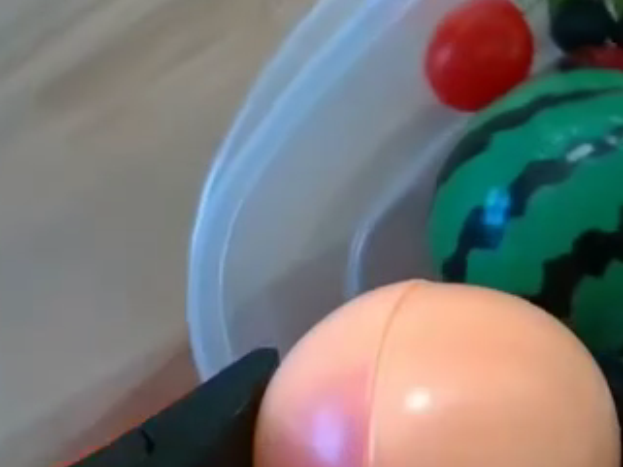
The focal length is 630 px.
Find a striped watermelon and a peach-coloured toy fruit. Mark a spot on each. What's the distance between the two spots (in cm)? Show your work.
Striped watermelon: pixel (596, 217), depth ≈ 10.7 cm
Peach-coloured toy fruit: pixel (437, 440), depth ≈ 7.4 cm
Offset across the image ≈ 4.2 cm
Depth offset = 10.7 - 7.4 = 3.3 cm
Straight-line distance = √(offset across the image² + depth offset²) = √(4.2² + 3.3²) = 5.3 cm
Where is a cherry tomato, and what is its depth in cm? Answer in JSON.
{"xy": [480, 53], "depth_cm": 13.8}
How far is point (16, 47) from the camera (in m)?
0.151
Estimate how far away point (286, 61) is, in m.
0.151
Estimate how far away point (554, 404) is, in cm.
7.8
